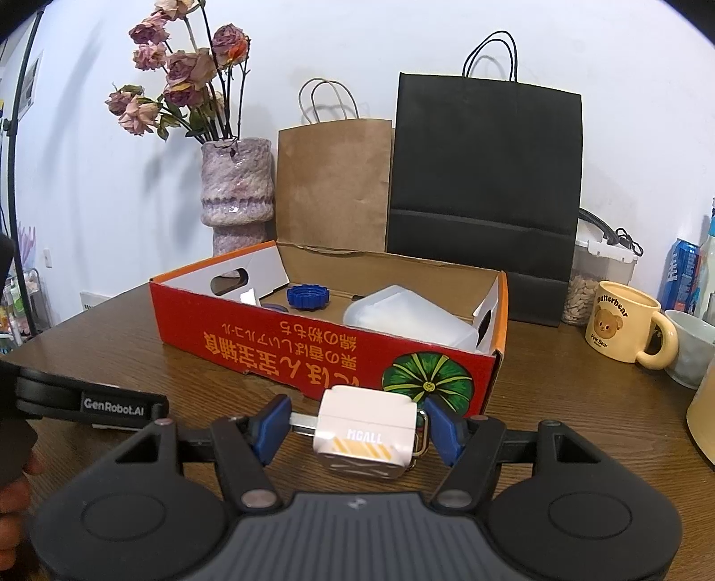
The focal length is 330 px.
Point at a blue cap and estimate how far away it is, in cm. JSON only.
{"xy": [307, 296], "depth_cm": 40.9}
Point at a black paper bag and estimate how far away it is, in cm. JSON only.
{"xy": [485, 197], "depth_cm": 38.3}
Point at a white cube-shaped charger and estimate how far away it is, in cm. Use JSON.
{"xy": [364, 431], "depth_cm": 12.4}
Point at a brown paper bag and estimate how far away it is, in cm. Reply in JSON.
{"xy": [333, 188], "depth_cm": 48.5}
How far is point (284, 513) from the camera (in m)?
0.051
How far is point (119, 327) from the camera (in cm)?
35.6
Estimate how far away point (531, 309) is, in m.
0.410
